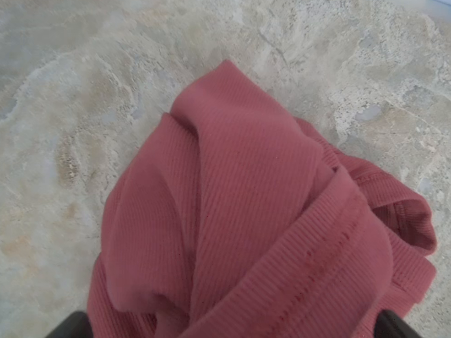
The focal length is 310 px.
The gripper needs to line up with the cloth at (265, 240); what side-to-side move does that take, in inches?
Best guess: 0.5 in to the right.
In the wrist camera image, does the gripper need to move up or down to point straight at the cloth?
Go up to aim at the cloth.
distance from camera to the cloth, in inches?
Somewhere near 3.9 in.
